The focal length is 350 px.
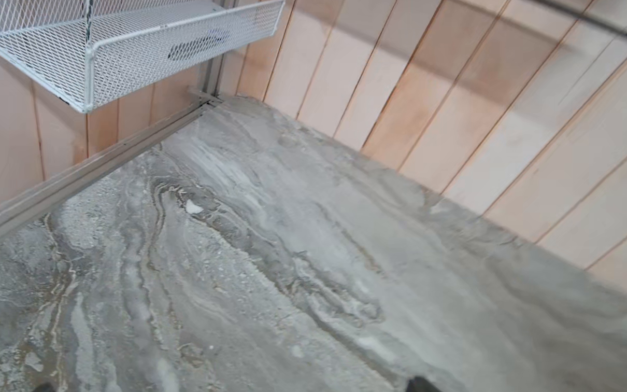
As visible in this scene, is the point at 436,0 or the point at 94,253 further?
the point at 436,0

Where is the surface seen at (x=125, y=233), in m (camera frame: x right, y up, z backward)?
(-0.186, -0.035, -0.312)

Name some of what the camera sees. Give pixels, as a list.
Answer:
- white wire rack (120, 16)

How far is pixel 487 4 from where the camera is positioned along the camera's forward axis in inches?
19.69

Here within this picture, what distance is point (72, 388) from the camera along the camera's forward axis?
209mm

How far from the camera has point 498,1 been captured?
497mm

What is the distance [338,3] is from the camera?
1.755ft

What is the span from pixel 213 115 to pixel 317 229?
24.6 centimetres

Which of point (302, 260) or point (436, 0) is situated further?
point (436, 0)

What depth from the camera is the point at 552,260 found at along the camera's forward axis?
0.593 meters

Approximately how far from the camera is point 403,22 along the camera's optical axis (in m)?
0.528

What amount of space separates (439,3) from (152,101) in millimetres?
418

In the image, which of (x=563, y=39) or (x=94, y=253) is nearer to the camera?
(x=94, y=253)

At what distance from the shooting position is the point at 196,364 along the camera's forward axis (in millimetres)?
259

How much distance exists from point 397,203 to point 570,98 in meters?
0.230

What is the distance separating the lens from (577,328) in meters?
0.495

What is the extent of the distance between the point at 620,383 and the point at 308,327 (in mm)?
351

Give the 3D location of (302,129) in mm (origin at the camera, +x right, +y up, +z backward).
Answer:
(-24, 104, -605)
